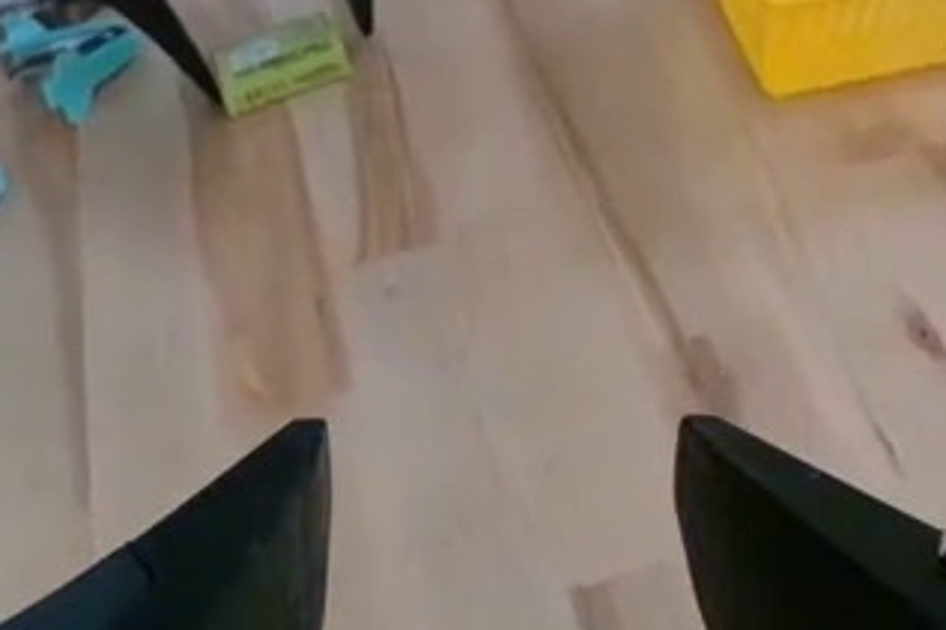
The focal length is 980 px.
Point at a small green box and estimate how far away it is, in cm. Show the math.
Position in the image: (282, 61)
Opposite edges: (223, 83), (341, 40)
Span in pixels = sqrt((341 - 223)**2 + (83 - 40)**2) = 126 px
Physical span ~ 5.0 cm
Depth = focal length * physical span / span in pixels = 980 * 5.0 / 126 = 38.9 cm
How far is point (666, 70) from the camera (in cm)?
37.1
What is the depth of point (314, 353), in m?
0.319
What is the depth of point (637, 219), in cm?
33.3
